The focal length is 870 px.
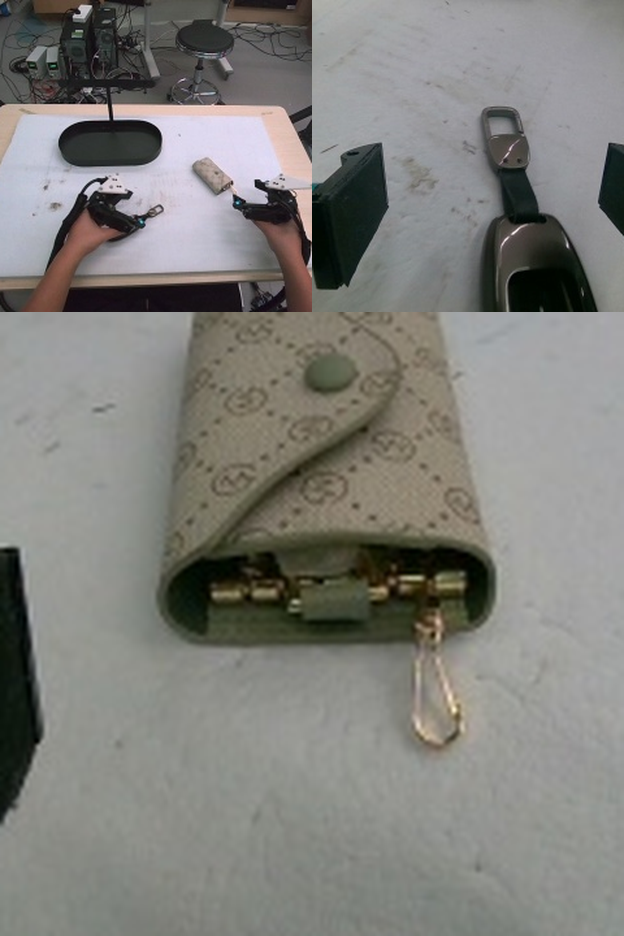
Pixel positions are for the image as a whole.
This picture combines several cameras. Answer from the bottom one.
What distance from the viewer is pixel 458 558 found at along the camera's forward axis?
16.6 centimetres

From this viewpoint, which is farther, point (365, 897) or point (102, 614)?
point (102, 614)

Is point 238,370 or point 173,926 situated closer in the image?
point 173,926

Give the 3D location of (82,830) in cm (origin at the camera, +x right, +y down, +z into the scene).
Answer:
(-3.8, 3.4, 14.3)

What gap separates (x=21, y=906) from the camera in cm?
13.5

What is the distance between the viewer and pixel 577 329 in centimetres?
23.9

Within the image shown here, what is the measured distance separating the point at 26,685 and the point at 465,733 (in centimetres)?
8.2

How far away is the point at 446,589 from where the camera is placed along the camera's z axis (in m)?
0.164

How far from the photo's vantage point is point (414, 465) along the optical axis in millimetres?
165

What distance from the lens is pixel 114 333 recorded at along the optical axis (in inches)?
9.42

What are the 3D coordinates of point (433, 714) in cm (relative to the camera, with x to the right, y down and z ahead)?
(2.2, 1.6, 15.8)

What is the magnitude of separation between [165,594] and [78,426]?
7.8cm

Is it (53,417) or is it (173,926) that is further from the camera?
(53,417)

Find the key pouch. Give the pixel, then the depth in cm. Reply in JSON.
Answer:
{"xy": [321, 438], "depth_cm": 16.0}

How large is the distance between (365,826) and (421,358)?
105 millimetres

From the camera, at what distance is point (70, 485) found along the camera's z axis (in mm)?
199

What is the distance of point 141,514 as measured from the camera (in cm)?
19.3

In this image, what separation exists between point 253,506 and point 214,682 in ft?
0.111
